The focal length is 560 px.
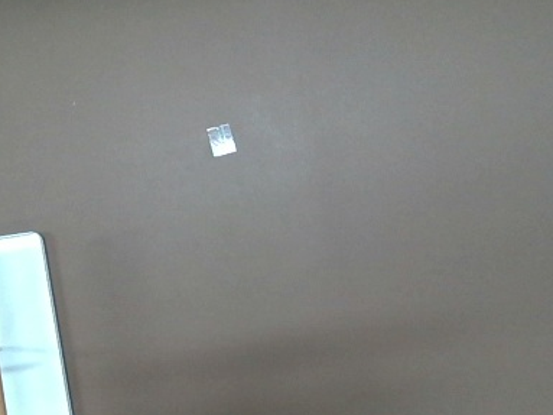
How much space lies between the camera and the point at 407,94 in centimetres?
59.9

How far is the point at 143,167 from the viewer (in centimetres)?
58.8

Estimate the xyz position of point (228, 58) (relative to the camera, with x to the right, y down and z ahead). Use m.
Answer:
(-0.050, -0.154, 0.594)

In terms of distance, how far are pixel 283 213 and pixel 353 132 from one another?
0.361ft

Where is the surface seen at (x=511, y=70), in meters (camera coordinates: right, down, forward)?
(0.239, -0.139, 0.603)

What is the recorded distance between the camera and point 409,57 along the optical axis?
1.969 ft

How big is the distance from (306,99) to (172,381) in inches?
12.99

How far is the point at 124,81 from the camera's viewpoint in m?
0.590

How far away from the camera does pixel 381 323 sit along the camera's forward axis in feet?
1.943

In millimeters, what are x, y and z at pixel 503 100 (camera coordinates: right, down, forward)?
(231, -108, 602)

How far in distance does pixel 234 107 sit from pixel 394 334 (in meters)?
0.292

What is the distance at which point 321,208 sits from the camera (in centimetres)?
59.3

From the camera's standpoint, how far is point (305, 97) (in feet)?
1.954

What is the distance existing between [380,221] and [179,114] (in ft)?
0.780

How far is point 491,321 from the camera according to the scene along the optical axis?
596mm

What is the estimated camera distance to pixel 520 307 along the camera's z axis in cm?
59.7

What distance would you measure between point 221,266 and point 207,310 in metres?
0.049

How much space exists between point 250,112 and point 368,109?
0.122 m
